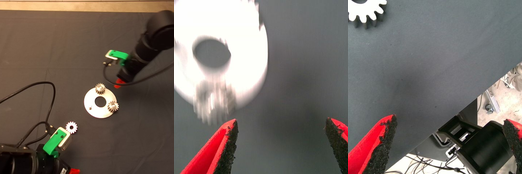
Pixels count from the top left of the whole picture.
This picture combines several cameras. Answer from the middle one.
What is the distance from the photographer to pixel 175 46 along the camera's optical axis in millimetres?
176

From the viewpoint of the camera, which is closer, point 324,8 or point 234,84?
point 324,8

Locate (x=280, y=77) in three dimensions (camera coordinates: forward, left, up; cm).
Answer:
(17.1, -2.4, 1.1)

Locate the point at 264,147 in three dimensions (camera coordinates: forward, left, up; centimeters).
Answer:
(20.6, -0.5, -9.0)

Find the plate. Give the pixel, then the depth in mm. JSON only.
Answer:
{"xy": [246, 47], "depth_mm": 168}

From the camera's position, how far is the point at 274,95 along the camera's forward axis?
17.7cm

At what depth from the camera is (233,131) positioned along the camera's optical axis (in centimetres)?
8.7

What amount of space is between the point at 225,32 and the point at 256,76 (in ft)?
0.21

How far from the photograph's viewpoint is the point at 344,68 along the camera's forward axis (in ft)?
0.52

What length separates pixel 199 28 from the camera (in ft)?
0.55

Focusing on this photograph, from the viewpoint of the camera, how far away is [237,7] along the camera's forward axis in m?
0.16

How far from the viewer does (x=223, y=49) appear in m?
0.17

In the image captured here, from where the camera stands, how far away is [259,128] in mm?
199

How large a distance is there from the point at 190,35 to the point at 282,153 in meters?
0.20

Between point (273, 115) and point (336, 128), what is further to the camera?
point (273, 115)

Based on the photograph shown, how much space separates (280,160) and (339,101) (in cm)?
12.2

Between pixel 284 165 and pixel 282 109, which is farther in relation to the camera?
pixel 284 165

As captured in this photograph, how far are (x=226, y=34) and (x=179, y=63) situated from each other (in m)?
0.07
